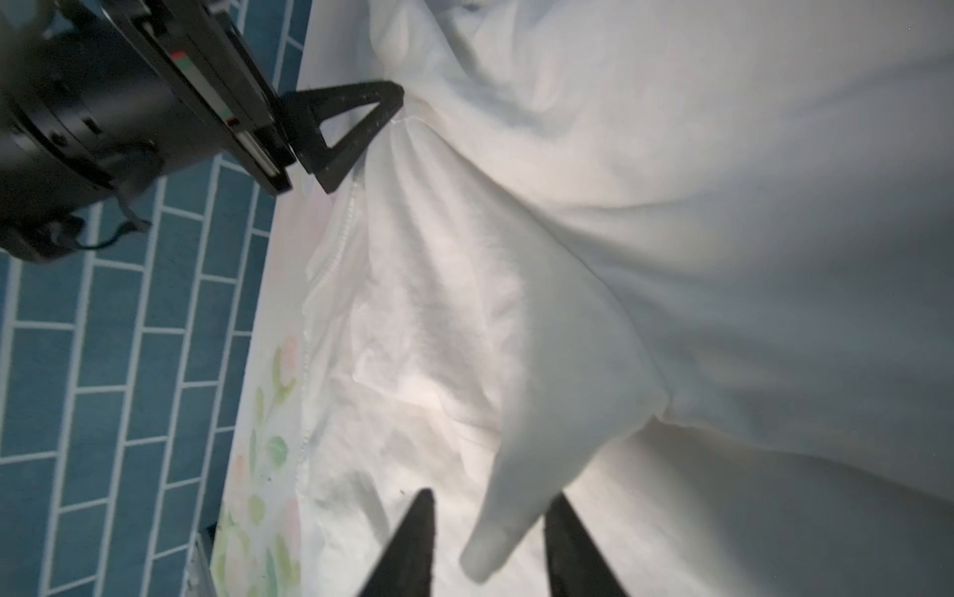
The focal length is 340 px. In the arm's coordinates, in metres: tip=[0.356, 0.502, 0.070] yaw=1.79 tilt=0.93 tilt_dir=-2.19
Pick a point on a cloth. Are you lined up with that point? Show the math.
Cloth: pixel (644, 212)
Where the gripper would land if lowered straight down: (481, 502)
Gap right in the image ≈ 0.036 m
Gap up in the image ≈ 0.085 m
Image right, in the arm's axes = (cos(yaw), sin(yaw)) = (cos(1.79), sin(1.79)) = (-0.217, 0.976)
Image up, in the arm's axes = (-sin(yaw), cos(yaw)) = (-0.976, -0.217)
Move = gap right × image right + gap up × image up = 0.036 × (-0.217, 0.976) + 0.085 × (-0.976, -0.217) = (-0.091, 0.017) m
Goal = tip + move = (0.356, 0.502) + (-0.091, 0.017) = (0.265, 0.519) m
Length of the move = √((-0.091)² + 0.017²) = 0.093 m
Lined up (within 0.02 m)? 0.093 ≥ 0.02, so no
